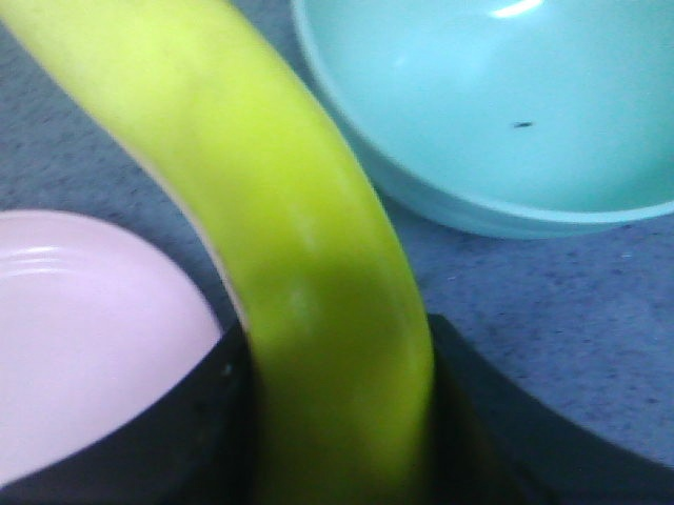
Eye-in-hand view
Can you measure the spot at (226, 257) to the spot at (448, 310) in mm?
180 mm.
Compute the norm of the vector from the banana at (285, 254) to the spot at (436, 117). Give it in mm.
201 mm.
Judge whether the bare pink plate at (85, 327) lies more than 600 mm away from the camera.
Nope.
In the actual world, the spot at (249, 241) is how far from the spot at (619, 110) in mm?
238 mm.
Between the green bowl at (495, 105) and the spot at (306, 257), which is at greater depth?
The green bowl at (495, 105).
